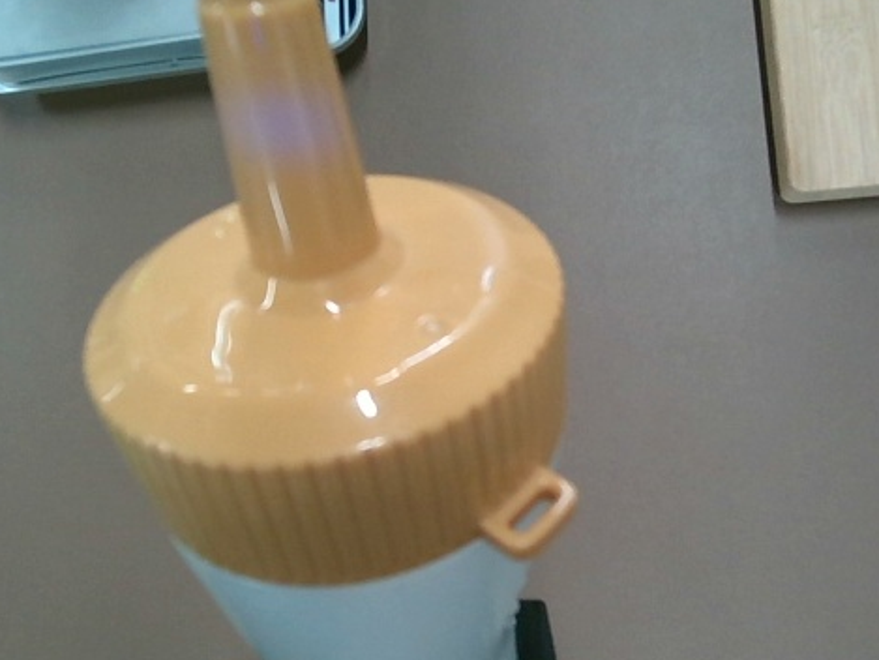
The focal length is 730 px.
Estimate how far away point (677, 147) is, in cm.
32.8
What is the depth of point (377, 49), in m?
0.351
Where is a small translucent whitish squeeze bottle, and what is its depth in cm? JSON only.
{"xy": [327, 381], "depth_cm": 6.8}
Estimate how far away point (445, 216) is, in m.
0.085
